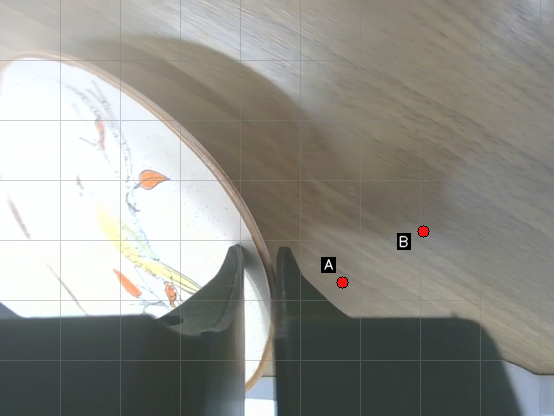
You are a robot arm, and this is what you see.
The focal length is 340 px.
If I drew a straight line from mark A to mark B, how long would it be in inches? The distance is about 2.0 in.
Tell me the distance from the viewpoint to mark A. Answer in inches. 6.8 in, roughly.
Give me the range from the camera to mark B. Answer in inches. About 5.5 in.
